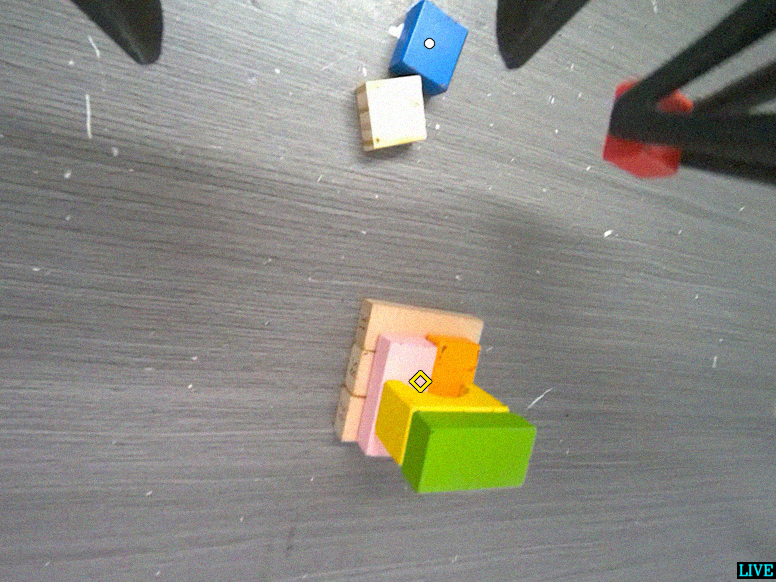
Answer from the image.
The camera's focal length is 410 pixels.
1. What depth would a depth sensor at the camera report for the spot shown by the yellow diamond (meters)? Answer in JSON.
{"answer_m": 0.221}
